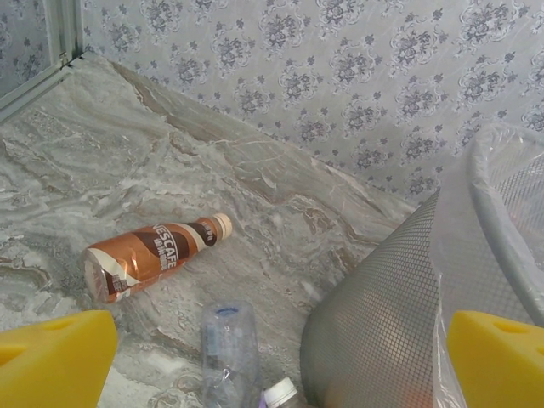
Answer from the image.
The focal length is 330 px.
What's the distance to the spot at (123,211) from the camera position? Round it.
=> Depth: 40 cm.
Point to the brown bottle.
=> (153,254)
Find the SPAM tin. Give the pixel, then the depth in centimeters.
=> I don't see the SPAM tin anywhere in the frame.
